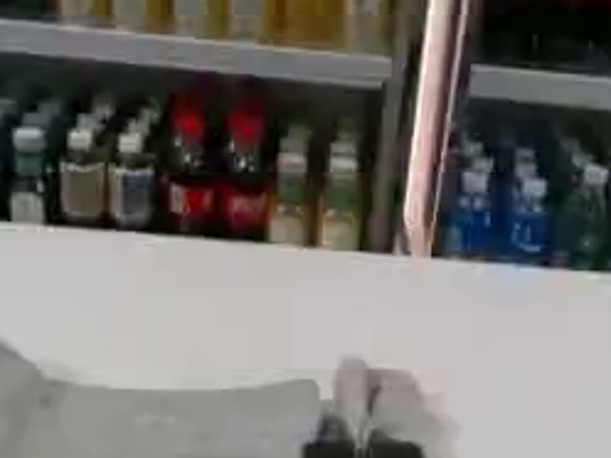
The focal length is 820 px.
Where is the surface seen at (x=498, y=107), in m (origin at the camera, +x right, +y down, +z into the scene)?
(0.305, -0.190, 1.285)

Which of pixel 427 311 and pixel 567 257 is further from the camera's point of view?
pixel 567 257

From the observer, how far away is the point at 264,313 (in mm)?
290

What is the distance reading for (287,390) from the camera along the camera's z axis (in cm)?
24.6

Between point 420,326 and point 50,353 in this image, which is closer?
point 50,353

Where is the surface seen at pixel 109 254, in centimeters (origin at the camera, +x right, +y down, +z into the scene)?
(-7.6, 1.0, 32.1)

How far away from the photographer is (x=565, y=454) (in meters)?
0.23

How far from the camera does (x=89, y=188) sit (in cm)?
113.4

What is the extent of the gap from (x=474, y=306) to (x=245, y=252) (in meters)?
0.10

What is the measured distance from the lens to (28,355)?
0.25 metres

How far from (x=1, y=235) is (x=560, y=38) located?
0.90 meters

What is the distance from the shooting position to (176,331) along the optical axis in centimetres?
27.4

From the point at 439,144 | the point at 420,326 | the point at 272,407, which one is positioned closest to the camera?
the point at 272,407

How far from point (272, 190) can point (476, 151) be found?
0.33 meters

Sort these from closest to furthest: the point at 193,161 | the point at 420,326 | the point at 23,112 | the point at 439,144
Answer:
1. the point at 420,326
2. the point at 439,144
3. the point at 193,161
4. the point at 23,112

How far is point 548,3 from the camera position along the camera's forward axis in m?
1.04

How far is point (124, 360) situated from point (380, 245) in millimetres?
867

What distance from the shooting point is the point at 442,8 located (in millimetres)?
901

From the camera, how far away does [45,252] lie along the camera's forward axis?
31.9 cm

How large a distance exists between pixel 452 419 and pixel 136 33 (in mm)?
904

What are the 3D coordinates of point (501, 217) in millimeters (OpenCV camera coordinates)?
(275, -15, 1136)

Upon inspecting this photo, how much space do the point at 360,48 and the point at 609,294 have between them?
30.48 inches
